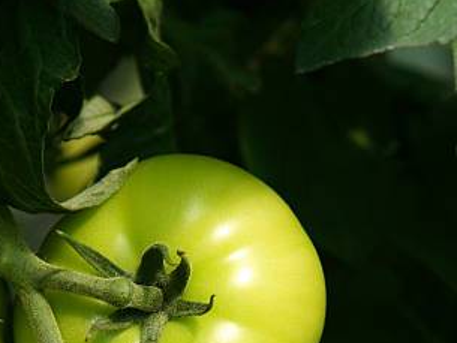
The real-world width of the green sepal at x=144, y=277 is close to 3.2 cm.
